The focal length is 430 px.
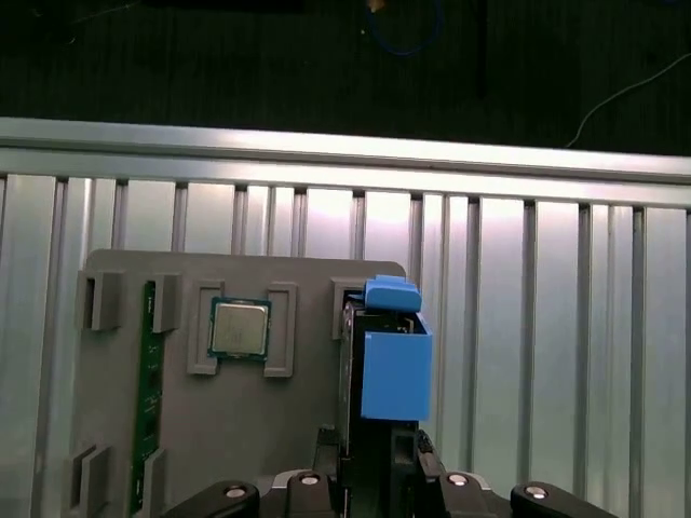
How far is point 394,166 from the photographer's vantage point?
0.29m

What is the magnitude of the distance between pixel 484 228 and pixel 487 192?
25mm

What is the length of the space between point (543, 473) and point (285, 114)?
1013mm

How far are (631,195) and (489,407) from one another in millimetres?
179

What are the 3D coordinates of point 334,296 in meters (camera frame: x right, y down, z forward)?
(-0.007, 0.021, 0.271)

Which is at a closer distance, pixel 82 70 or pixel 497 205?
pixel 497 205

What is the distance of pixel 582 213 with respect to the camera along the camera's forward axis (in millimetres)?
303

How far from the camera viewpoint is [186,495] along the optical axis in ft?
0.88

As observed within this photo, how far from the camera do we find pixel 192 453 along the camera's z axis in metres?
0.27

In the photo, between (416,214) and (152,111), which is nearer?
(416,214)

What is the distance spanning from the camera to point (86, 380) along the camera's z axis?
0.27 meters

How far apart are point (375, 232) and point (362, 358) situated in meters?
0.17

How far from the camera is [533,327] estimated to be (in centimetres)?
29.2

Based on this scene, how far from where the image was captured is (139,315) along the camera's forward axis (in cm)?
24.9

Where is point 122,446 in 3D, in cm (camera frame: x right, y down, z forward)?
(-14.1, 11.5, 26.7)

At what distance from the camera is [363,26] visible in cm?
112.2

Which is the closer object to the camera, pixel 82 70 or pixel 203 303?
pixel 203 303

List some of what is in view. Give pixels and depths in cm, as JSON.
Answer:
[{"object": "disk", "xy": [396, 372], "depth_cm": 12.5}, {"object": "processor chip", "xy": [239, 329], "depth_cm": 26.3}]
